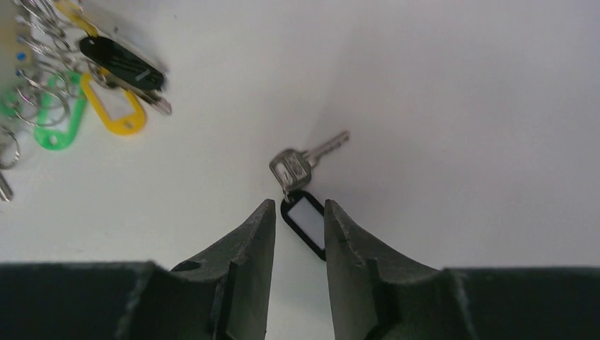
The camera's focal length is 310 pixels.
Operator: Which way should the gripper move sideways to back away from the yellow tag at pixel [128, 124], right or left, from the camera's view?
Robot: Right
Operator: To push the yellow tag at pixel [128, 124] out of the shot without it ever being centred, should the camera turn left or right?
Robot: Right
Operator: Pushing the small silvery key at pixel [292, 164] away from the green tag at pixel [55, 139]: right or left, camera view?
Robot: Right
Operator: Along the camera's left-right direction, which way would the green tag at pixel [55, 139] have to move to get farther from the small silvery key at pixel [292, 164]: left or right?
Robot: Left
